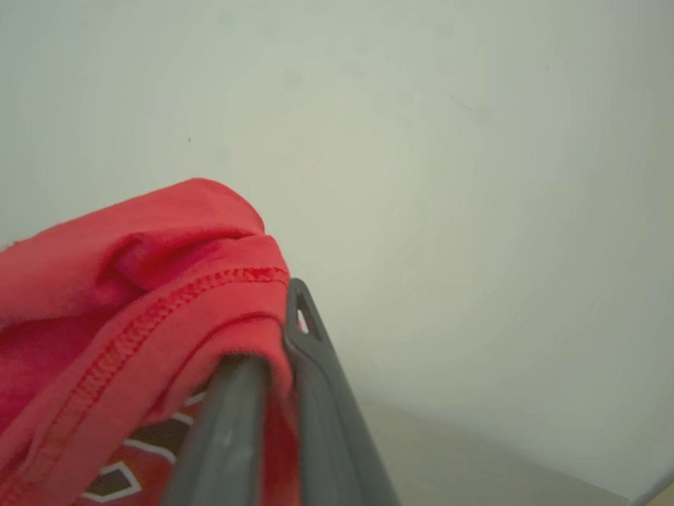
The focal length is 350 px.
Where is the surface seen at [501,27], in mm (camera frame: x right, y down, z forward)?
(203, -279, 460)

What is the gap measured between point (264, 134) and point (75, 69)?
0.286m

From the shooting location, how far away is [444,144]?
1.639ft

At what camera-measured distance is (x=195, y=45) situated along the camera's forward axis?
1.491 feet

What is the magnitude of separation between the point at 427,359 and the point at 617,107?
444 mm

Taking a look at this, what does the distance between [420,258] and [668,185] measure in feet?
1.163

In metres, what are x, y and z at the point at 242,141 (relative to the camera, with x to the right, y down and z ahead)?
(-0.136, -0.160, 0.490)

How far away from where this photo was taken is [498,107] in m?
0.488

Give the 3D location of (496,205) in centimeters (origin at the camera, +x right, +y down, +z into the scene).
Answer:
(22.9, -6.7, 52.6)

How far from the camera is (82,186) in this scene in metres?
0.478

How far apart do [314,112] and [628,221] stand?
0.481m

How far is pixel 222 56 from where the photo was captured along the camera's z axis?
0.460 metres

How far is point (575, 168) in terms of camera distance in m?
0.512

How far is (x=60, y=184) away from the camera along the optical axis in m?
0.474

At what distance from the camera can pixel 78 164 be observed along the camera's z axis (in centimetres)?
47.3

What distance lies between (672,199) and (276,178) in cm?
57.0

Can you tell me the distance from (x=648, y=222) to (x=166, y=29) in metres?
0.737

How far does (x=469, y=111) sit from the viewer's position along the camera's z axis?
48.8 cm
